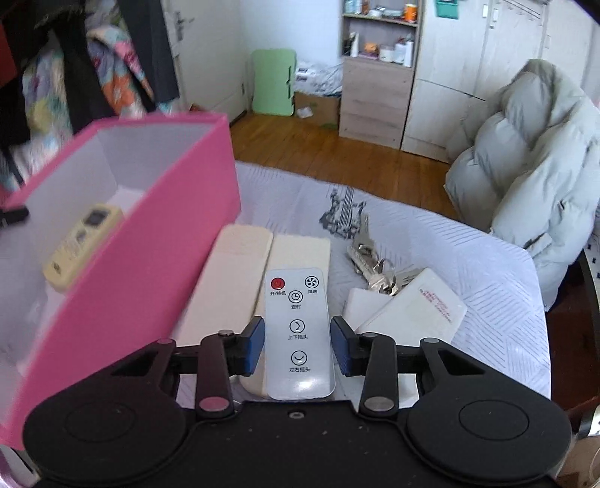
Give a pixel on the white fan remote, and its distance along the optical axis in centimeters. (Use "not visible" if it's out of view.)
(297,330), 12.8 cm

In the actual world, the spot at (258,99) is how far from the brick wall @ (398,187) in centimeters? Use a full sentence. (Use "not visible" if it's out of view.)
not visible

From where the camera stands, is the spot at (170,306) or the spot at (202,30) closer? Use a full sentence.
Of the spot at (170,306) and the spot at (202,30), the camera is closer to the spot at (170,306).

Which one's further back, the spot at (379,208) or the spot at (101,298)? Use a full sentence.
From the camera's viewpoint, the farther of the spot at (379,208) and the spot at (101,298) is the spot at (379,208).

